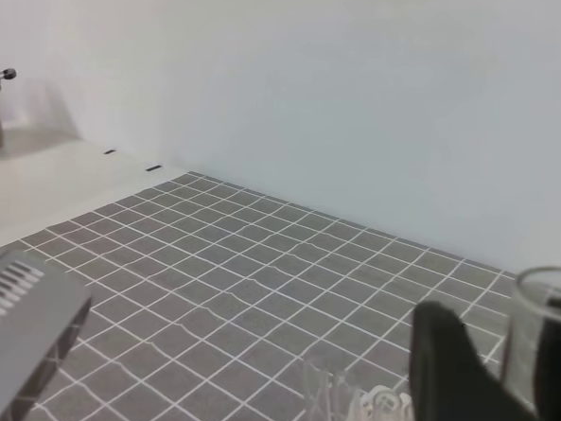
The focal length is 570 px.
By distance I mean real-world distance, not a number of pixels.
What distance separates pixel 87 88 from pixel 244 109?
43.7 centimetres

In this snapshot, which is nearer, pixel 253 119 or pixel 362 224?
pixel 362 224

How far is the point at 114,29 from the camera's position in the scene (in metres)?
1.049

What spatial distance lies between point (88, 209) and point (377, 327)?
0.515 metres

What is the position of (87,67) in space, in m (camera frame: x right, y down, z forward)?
(-0.382, -0.282, 1.150)

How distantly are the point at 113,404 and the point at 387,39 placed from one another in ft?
1.679

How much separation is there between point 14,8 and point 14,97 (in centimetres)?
22.8

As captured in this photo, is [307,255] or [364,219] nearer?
[307,255]

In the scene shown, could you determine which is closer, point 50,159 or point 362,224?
point 362,224

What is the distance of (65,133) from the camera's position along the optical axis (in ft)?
4.254

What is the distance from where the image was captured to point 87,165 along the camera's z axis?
111.3 centimetres

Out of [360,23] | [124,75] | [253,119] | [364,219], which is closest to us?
[360,23]

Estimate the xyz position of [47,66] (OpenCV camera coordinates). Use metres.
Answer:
(-0.497, -0.307, 1.243)

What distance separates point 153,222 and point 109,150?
0.406 meters

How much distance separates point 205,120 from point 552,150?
1.809ft

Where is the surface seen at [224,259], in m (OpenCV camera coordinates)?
(-0.072, 0.064, 0.744)

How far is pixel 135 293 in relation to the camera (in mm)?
672

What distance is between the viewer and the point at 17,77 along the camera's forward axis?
1346 millimetres

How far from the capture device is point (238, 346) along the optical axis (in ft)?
1.898

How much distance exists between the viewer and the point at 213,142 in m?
0.985

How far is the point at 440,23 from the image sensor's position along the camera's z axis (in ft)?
2.168

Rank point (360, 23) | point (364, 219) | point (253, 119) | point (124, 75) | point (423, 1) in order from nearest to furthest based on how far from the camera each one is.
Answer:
point (423, 1) → point (360, 23) → point (364, 219) → point (253, 119) → point (124, 75)

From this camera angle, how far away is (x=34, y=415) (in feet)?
1.624
